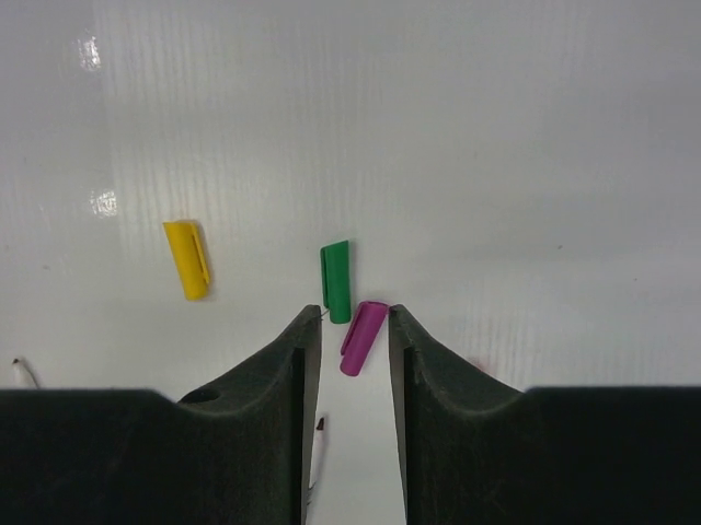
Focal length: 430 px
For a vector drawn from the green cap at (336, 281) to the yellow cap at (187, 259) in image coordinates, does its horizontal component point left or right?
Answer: left
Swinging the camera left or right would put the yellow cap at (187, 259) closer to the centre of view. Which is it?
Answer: left
